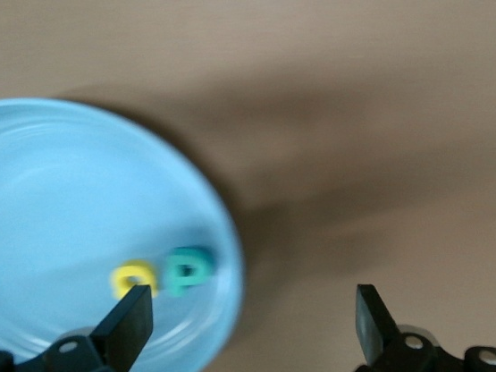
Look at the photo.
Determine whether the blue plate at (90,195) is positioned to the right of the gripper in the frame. no
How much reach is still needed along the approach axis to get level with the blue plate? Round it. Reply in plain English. About 4 cm along the axis.
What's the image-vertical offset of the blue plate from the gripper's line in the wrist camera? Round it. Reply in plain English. Around 4 cm up, I think.
